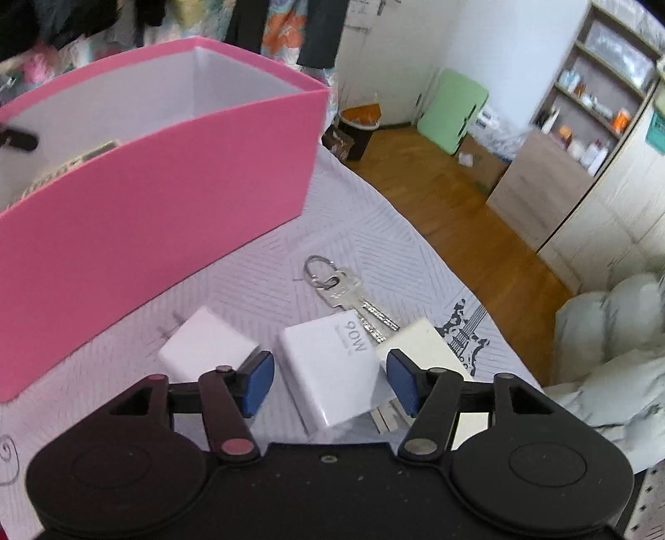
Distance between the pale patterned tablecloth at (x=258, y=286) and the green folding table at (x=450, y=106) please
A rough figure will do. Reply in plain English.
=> approx 233 cm
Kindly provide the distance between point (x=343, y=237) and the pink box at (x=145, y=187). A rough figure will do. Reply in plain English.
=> Roughly 17 cm.
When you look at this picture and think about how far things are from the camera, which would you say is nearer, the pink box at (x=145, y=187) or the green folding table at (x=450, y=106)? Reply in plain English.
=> I'd say the pink box.
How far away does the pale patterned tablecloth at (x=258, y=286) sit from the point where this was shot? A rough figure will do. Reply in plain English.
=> Looks like 23 cm.
